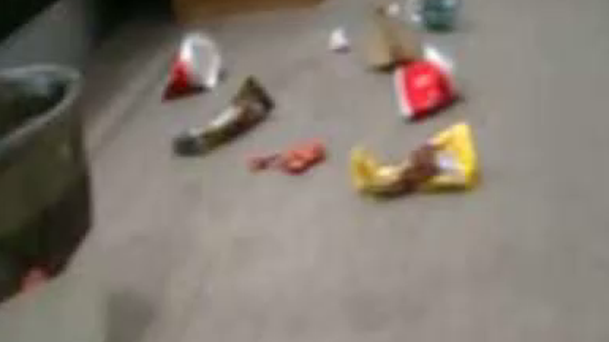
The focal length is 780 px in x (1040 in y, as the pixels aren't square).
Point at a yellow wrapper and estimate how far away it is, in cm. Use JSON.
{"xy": [456, 165], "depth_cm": 111.4}
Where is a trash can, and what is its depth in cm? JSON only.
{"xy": [34, 296], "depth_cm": 85.8}
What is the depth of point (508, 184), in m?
1.097
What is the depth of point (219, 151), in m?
1.394
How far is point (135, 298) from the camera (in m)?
1.069
